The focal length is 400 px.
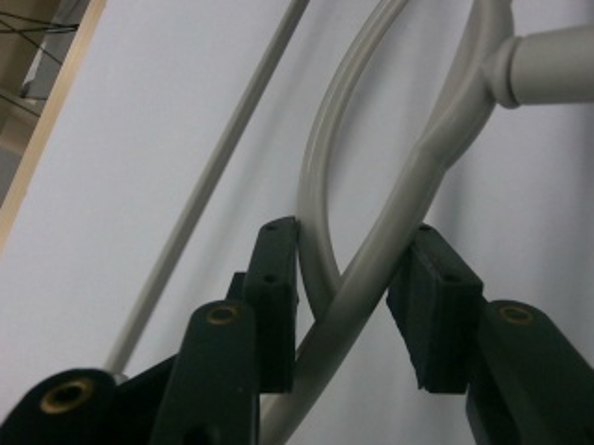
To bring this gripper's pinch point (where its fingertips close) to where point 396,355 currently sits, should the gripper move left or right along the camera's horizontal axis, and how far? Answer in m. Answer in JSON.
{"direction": "right", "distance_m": 0.023}

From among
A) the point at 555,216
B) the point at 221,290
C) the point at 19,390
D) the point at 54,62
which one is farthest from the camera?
the point at 54,62

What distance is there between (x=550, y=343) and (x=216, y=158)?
207mm

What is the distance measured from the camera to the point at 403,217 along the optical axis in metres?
0.09

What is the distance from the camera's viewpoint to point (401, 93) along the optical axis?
0.19m

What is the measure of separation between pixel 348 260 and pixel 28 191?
0.32 meters

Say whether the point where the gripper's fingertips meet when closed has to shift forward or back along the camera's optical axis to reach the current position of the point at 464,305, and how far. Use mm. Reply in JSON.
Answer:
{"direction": "back", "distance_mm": 40}

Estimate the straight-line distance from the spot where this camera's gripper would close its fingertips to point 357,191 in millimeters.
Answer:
73

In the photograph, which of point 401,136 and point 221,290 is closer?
point 401,136

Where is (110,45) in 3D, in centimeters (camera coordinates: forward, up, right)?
(36.7, 16.0, -16.8)

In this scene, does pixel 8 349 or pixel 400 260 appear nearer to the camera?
pixel 400 260

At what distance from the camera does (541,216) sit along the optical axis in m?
0.14

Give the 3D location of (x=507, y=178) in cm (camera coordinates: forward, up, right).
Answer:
(14.8, 1.6, 7.9)

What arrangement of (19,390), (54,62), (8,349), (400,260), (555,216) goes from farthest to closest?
(54,62), (8,349), (19,390), (555,216), (400,260)

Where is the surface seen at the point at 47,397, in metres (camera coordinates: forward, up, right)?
(0.058, -0.025, -0.035)

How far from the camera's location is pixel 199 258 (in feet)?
0.72

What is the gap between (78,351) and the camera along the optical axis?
24.8 centimetres

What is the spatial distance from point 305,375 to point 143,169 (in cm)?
22.3

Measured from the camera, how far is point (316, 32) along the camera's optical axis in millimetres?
230

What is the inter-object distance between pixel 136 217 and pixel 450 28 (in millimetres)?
210

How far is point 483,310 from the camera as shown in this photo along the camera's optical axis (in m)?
0.07

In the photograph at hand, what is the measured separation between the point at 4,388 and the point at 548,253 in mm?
333

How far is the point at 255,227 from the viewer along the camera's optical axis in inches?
8.13

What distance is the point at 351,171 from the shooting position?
186mm

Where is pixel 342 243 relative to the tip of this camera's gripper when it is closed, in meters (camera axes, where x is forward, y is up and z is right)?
(0.064, -0.002, 0.006)

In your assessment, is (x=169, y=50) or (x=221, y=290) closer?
(x=221, y=290)

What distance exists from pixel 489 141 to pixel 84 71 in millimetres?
369
